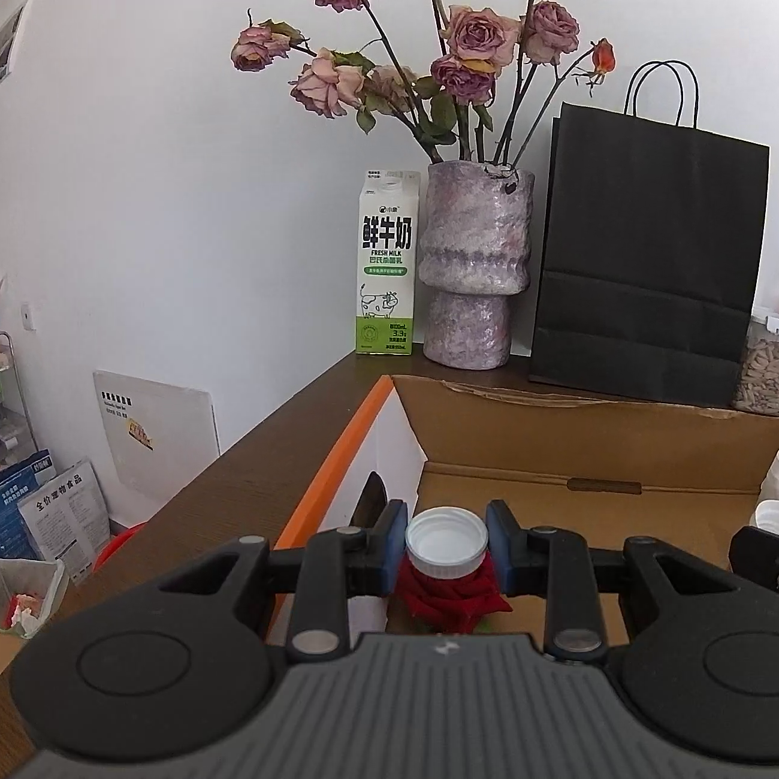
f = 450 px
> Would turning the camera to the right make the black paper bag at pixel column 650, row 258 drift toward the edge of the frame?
no
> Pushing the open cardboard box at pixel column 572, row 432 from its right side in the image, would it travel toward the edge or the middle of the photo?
the middle
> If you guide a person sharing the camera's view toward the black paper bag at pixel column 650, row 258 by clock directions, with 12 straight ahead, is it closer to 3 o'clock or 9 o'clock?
3 o'clock
